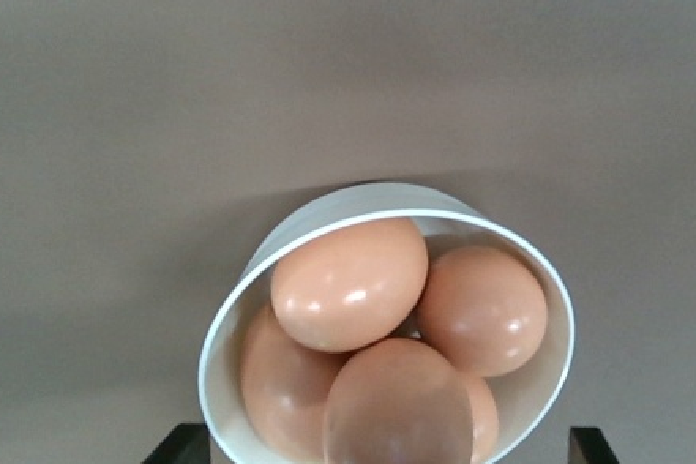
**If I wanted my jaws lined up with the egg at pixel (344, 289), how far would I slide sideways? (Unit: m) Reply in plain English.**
The lateral offset of the egg at pixel (344, 289) from the gripper fingertips is 0.014 m to the left.

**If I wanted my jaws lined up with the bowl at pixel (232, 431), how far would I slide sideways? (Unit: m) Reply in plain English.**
The lateral offset of the bowl at pixel (232, 431) from the gripper fingertips is 0.053 m to the left.

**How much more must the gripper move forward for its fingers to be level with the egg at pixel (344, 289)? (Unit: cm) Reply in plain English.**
The axial distance from the jaws to the egg at pixel (344, 289) is 1.0 cm.

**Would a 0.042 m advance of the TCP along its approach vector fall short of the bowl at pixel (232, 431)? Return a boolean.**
False

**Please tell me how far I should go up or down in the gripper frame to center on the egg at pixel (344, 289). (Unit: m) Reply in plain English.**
The up/down offset of the egg at pixel (344, 289) from the tool axis, in the gripper's own frame, is 0.039 m up.

